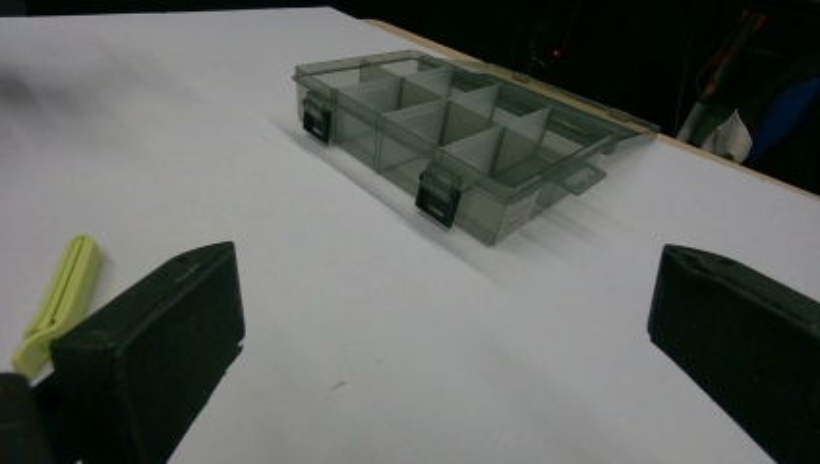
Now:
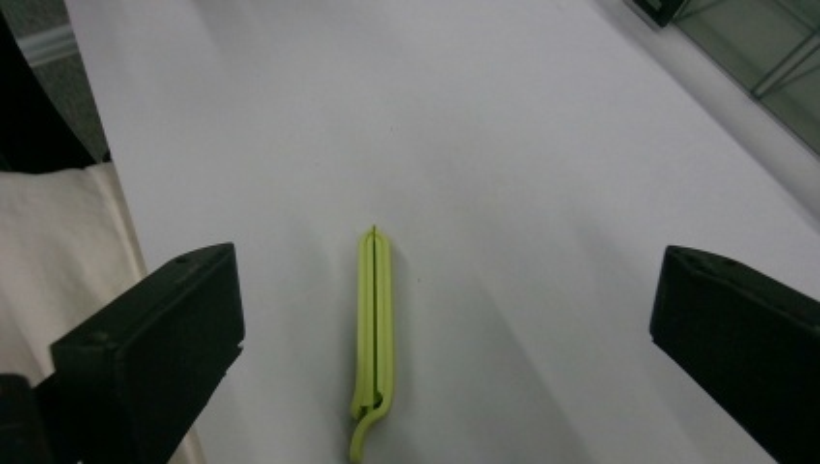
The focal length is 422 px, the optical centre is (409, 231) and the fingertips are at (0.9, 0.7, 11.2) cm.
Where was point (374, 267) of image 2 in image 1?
[76, 257]
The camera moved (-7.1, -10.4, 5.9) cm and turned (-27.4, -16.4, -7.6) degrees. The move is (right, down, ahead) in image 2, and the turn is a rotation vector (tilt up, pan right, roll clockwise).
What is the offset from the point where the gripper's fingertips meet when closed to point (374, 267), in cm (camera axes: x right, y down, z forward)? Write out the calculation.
In image 1: (76, 257)
Lens distortion: small
Corrected for the turn = (76, 257) rotated by (27.4, 16.4, 7.6) degrees = (230, 21)
Disparity in y = 21 - 267 = -246 px
Pixels from centre = 21 - 231 = -210 px
Depth = (focal length * move down - pixels from centre * move ahead) / disparity = (422 * (-10.4) - (-210) * 5.9) / (-246) = (-4388.8 - (-1239)) / (-246) = -3149.8 / (-246) = 12.8 cm
Right of the camera = (x - centre x) * depth / focal length = (374 - 409) * 12.8 / 422 = -1.1 cm
Down from the camera = (y - centre y) * depth / focal length = (267 - 231) * 12.8 / 422 = 1.1 cm
From the fingertips = (right, down, depth) - fingertips = (-1.1, 1.1, 12.8) - (0.9, 0.7, 11.2) = (-2.0, 0.4, 1.6) cm
Is that point where the fingertips would close? maybe
